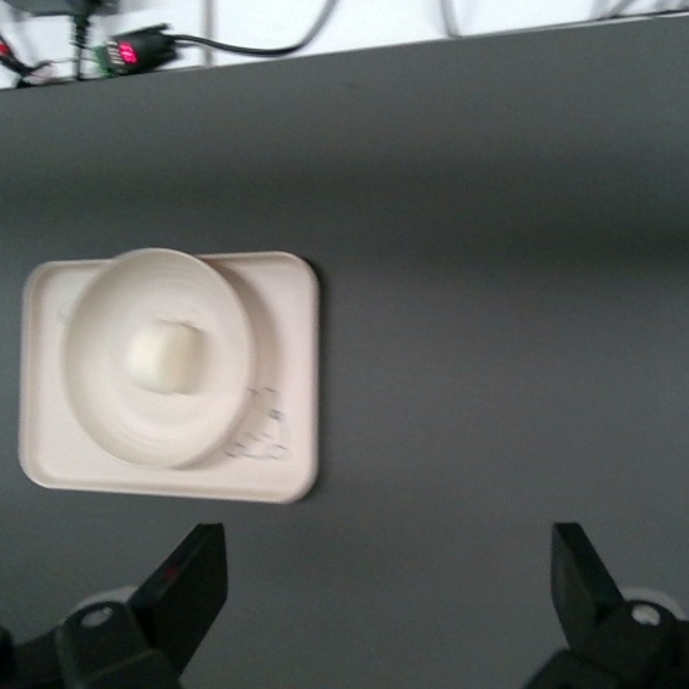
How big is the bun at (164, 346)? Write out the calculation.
True span ≈ 6.7 cm
Opposite edges: (159, 392), (168, 322)
Span in pixels = √((168 − 159)² + (392 − 322)²) = 71 px
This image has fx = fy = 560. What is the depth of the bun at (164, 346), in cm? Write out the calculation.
Distance = focal length × true span / span in pixels = 560 × 6.7 / 71 = 52.8 cm
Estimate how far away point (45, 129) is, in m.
0.57
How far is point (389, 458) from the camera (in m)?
0.48
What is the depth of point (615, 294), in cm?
44.9
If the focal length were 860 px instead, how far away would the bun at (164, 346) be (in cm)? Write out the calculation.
Distance = focal length × true span / span in pixels = 860 × 6.7 / 71 = 81.2 cm
